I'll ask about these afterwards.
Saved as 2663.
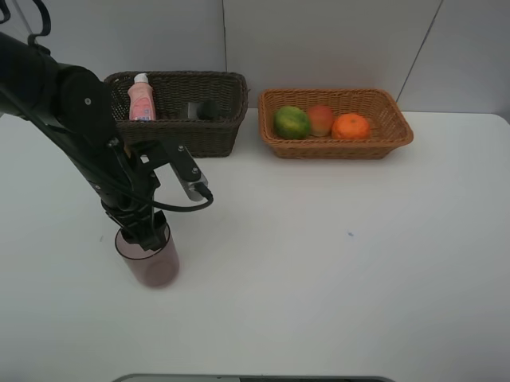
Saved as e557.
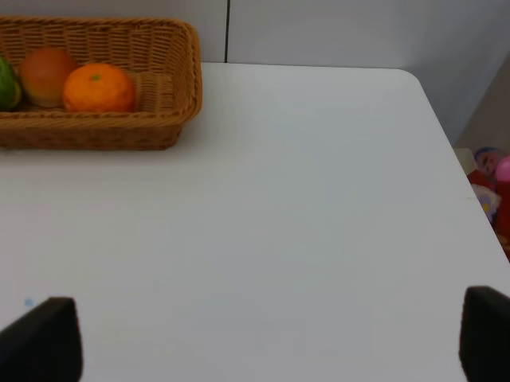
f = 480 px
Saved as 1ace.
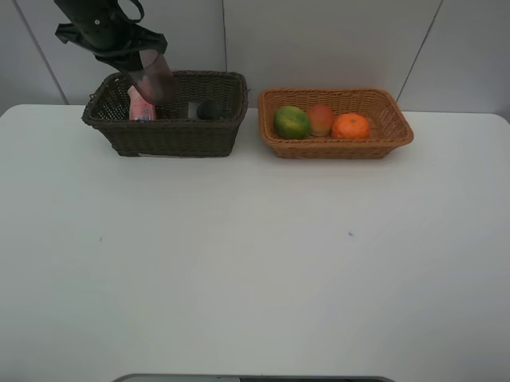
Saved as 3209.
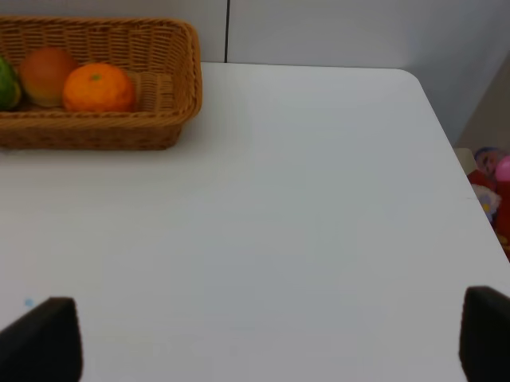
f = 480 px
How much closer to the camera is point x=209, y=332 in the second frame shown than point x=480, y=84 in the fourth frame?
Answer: 324 mm
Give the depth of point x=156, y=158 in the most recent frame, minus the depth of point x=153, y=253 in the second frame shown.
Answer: 85 mm
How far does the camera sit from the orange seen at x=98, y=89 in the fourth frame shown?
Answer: 500 mm
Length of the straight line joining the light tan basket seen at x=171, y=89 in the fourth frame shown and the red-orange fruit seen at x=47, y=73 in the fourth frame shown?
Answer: 142 mm
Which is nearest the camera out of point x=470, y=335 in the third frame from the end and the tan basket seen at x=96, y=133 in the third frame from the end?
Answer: point x=470, y=335 in the third frame from the end
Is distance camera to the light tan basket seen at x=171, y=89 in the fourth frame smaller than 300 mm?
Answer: no
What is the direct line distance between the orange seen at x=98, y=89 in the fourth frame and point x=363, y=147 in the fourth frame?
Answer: 306 mm
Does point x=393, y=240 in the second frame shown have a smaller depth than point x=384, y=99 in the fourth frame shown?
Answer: yes
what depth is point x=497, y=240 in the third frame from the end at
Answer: 494 mm
